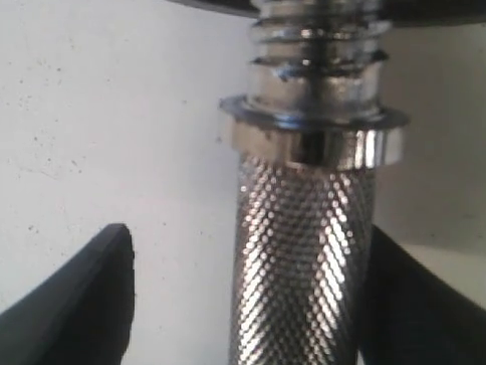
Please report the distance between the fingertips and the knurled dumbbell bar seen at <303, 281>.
Around 36 millimeters to the knurled dumbbell bar seen at <303, 281>.
